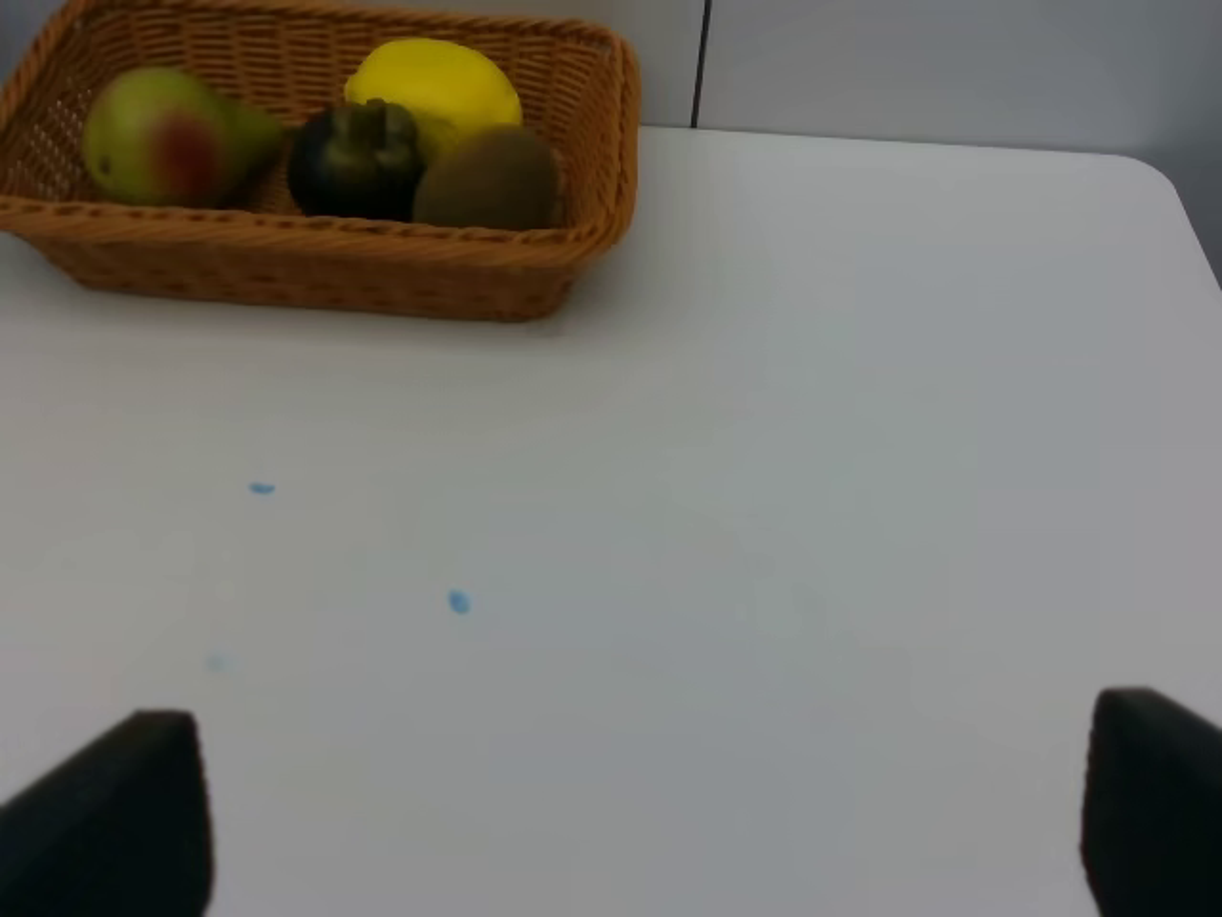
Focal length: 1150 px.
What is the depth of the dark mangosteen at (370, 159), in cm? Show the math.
Actual span ≈ 6.4 cm
Endpoints: (291, 154), (425, 163)
Apparent span = √((425 − 291)² + (163 − 154)²) = 134 px
Distance = focal length × actual span ÷ apparent span = 1150 × 6.4 ÷ 134 = 54.9 cm
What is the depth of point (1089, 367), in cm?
59.0
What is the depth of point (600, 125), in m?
0.618
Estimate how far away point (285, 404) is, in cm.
54.5
